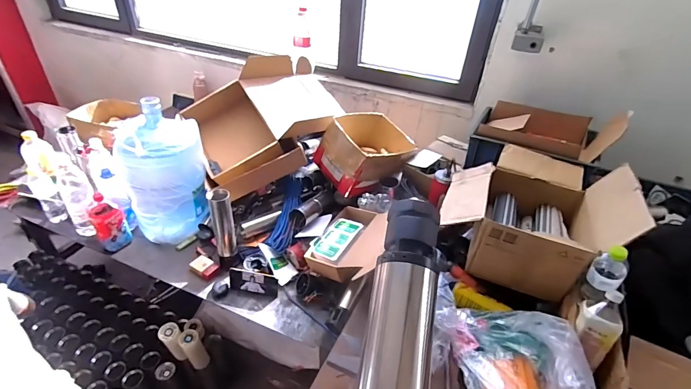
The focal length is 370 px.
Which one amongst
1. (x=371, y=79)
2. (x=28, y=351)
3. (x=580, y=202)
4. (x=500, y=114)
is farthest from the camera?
(x=371, y=79)

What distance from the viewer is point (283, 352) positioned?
4.747 feet

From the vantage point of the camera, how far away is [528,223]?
1170 millimetres

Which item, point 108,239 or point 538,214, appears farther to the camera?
point 108,239

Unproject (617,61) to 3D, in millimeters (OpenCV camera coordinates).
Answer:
(963, -471, 1313)

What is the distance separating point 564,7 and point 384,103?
0.795 meters

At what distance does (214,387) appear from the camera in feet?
4.830

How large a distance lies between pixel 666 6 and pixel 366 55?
112.5 centimetres

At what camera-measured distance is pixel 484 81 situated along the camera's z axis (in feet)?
5.175

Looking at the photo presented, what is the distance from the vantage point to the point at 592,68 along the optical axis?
1355mm

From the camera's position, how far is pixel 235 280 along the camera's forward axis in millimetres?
1209

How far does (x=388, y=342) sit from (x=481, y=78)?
1504 mm

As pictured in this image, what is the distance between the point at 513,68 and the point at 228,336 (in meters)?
1.574

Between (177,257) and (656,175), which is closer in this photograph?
(177,257)

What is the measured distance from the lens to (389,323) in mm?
336

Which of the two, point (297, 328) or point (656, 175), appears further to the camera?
point (656, 175)

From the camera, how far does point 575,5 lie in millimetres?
1291

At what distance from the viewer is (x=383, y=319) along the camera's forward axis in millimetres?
339

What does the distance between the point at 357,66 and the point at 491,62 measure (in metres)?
0.649

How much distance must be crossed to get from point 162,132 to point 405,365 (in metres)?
1.208

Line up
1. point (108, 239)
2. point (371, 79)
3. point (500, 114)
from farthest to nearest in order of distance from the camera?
point (371, 79) > point (500, 114) > point (108, 239)

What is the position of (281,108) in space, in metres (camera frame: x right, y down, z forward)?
(-0.262, -0.352, 1.512)

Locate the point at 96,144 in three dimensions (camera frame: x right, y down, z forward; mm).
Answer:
(-892, -178, 1310)
